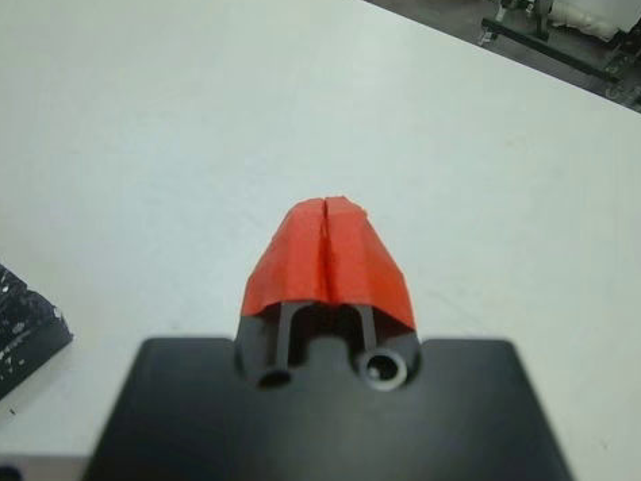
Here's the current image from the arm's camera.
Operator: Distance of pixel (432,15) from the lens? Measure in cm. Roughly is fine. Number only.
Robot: 256
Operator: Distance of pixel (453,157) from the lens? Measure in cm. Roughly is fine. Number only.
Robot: 34
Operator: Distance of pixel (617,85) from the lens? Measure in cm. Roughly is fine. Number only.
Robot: 225
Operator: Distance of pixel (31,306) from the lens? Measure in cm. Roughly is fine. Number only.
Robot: 17
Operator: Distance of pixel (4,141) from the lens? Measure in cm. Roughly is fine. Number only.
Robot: 27
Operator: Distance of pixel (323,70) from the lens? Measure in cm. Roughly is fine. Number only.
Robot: 40
